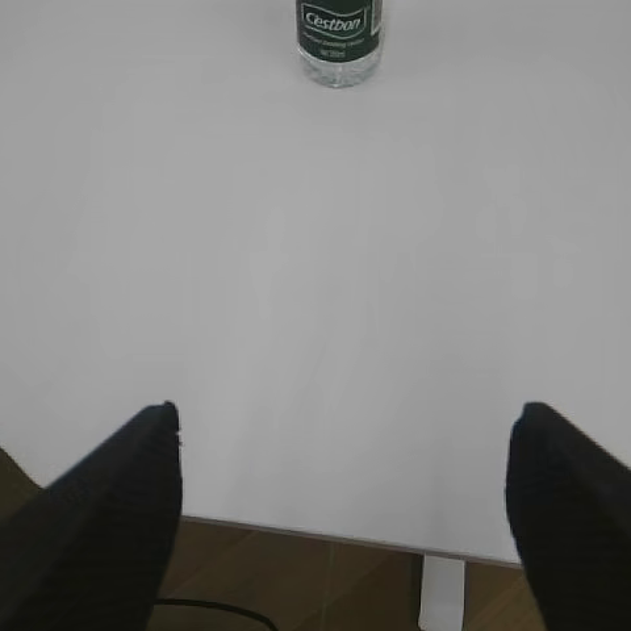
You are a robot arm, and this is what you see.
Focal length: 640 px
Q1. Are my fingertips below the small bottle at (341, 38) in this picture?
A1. yes

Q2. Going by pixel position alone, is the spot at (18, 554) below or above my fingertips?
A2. below

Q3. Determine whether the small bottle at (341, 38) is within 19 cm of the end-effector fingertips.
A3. no

